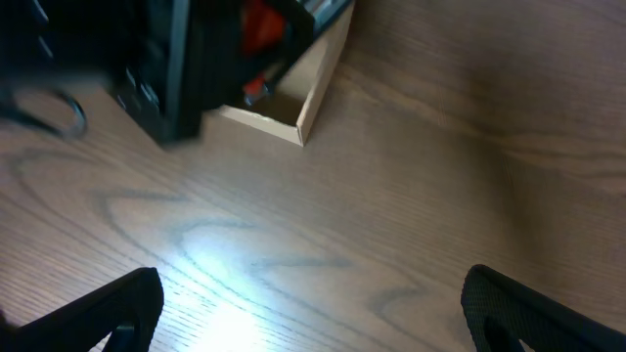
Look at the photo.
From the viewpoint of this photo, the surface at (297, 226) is 35.4 cm away.
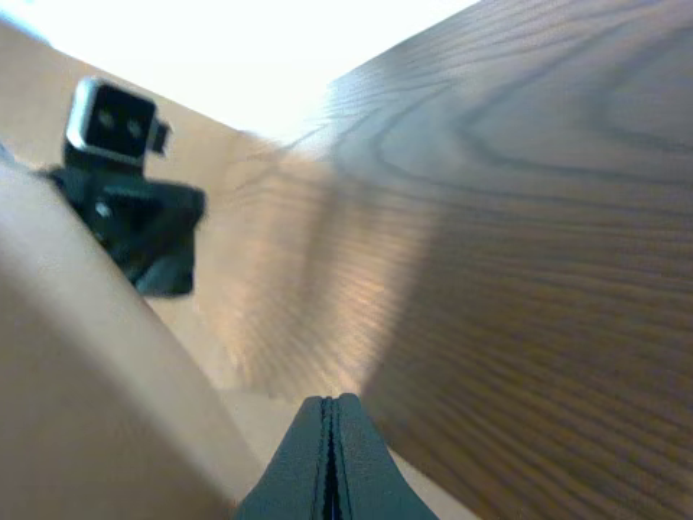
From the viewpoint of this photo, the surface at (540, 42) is 25.6 cm away.
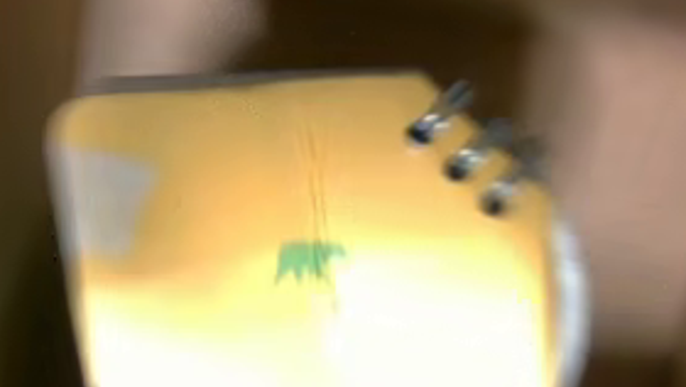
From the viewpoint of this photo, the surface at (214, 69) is 21.5 cm away.
